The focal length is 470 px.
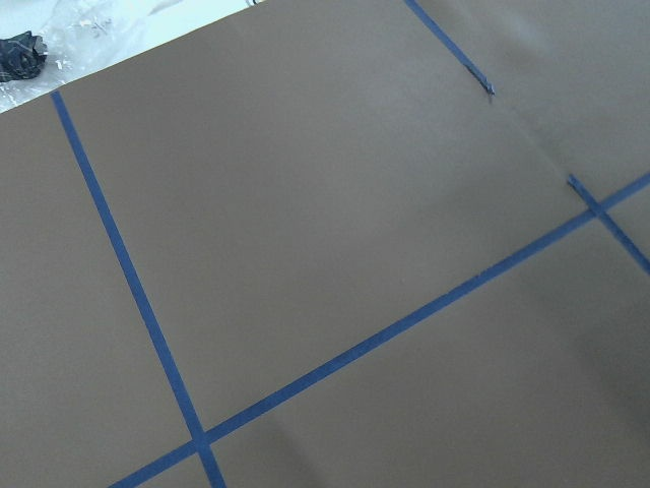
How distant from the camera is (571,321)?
0.399m

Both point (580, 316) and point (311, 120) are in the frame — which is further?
point (311, 120)

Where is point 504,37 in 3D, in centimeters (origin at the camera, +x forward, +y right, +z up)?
(52.3, 19.8, 23.2)

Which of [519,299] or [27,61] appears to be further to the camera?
[27,61]

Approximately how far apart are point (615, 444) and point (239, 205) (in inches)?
14.58

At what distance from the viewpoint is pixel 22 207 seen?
0.450 meters

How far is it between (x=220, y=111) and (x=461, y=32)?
281mm

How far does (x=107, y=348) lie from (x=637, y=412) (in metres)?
0.433

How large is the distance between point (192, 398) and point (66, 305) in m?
0.142

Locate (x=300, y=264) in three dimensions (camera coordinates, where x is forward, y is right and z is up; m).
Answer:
(0.423, -0.023, -0.016)

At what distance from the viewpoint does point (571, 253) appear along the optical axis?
1.388ft

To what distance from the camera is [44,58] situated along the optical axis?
62.8cm

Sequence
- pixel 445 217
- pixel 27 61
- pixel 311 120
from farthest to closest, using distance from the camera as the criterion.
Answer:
1. pixel 27 61
2. pixel 311 120
3. pixel 445 217

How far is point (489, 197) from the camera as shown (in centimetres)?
44.6

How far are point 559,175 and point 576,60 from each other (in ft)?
0.493

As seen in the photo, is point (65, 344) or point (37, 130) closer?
point (65, 344)

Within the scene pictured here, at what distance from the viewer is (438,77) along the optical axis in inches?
19.75

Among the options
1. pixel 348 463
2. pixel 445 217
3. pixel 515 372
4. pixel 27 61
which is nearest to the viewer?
pixel 348 463

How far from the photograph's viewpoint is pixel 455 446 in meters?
0.363

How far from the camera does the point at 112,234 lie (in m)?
0.438

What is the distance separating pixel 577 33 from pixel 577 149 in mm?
157

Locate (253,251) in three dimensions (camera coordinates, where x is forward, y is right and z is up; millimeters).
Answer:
(429, -65, -4)

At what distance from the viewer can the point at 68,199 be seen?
1.484 feet
